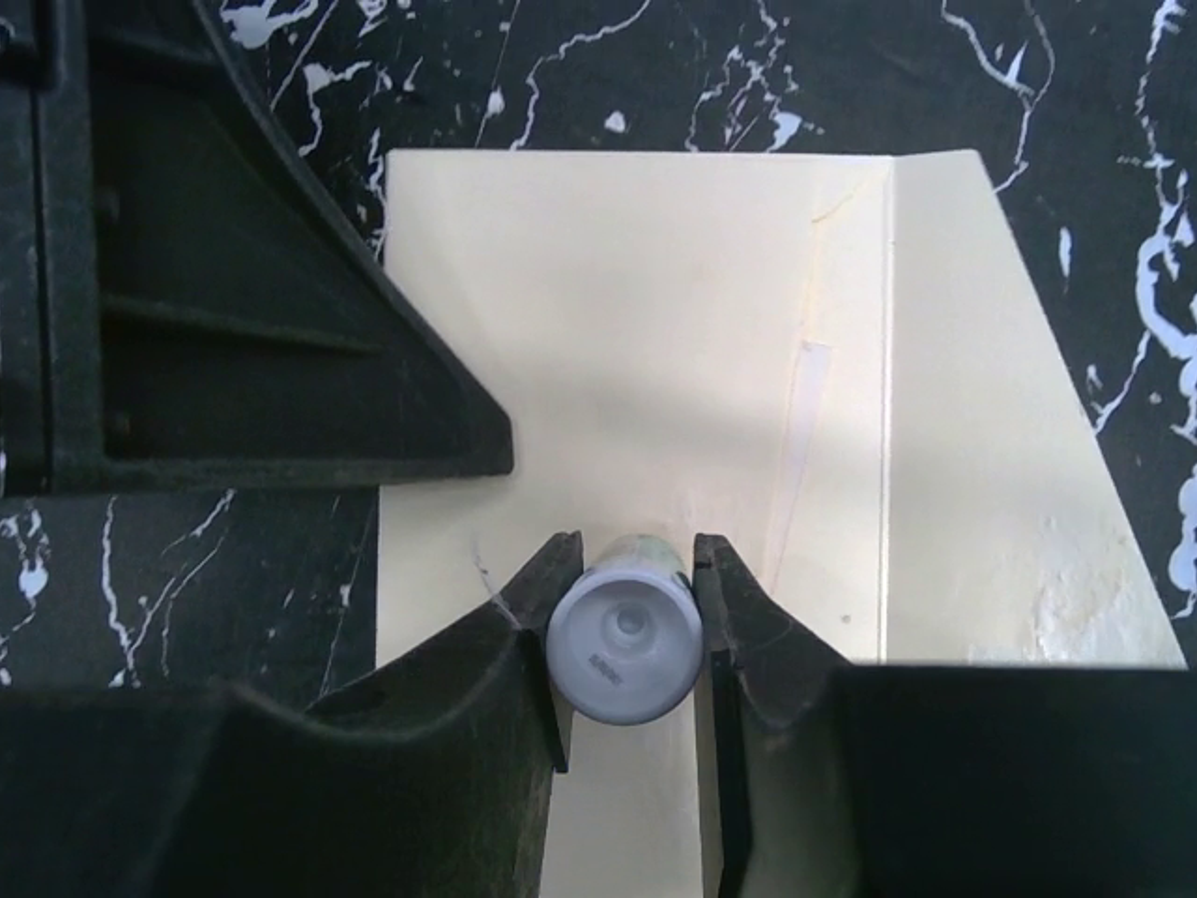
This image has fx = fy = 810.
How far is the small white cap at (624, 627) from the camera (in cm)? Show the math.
Physical size ≈ 2.1 cm
Edge pixels: (624, 565), (624, 724)
Size in the image = 724 - 565 = 159 px
Depth = focal length × physical size / size in the image = 810 × 2.1 / 159 = 10.7 cm
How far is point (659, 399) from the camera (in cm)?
17.6
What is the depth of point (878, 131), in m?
0.18
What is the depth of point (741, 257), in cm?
17.6
